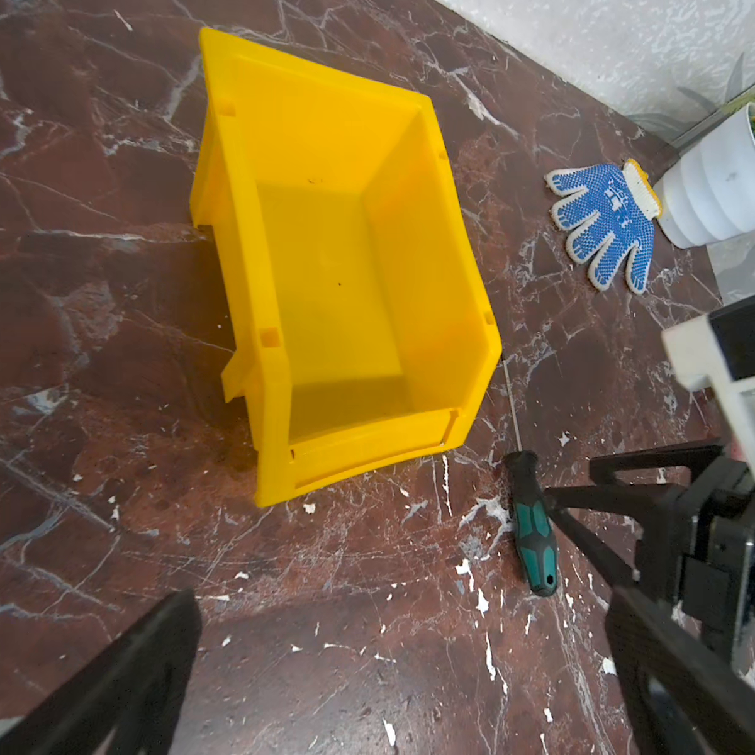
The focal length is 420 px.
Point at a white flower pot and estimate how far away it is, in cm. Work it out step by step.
Pixel: (720, 195)
Edge pixels: (697, 143), (737, 235)
Size in pixels = √((737 - 697)² + (235 - 143)²) = 100 px
Real size ≈ 11.2 cm
Distance from the camera = focal length · real size / size in pixels = 420 · 11.2 / 100 = 47.0 cm
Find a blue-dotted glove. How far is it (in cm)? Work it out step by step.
Pixel: (607, 208)
Edge pixels: (599, 164), (614, 274)
Size in pixels = √((614 - 599)² + (274 - 164)²) = 111 px
Real size ≈ 12.5 cm
Distance from the camera = focal length · real size / size in pixels = 420 · 12.5 / 111 = 47.3 cm
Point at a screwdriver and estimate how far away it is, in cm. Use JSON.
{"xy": [531, 528], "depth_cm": 27.3}
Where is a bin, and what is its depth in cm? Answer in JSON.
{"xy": [360, 368], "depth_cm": 25.9}
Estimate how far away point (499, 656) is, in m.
0.26
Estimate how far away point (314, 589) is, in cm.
21.3
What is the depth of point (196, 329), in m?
0.21
